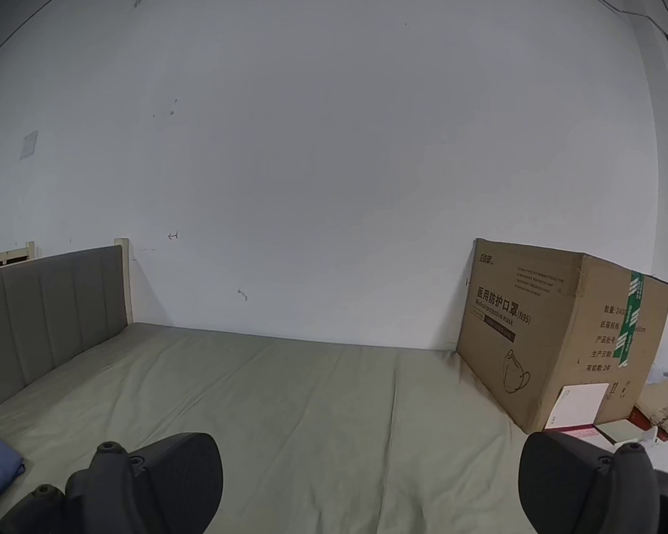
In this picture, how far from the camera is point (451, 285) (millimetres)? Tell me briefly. Estimated at 1104 millimeters.
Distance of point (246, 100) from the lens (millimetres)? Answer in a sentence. It's roughly 1024 millimeters from the lens.
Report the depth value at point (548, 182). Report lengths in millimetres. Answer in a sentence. It's about 1002 millimeters away.
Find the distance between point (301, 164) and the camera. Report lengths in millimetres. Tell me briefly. Approximately 1054 millimeters.
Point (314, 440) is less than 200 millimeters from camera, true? nope
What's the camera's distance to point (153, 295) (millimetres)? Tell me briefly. 1131 millimeters, roughly.
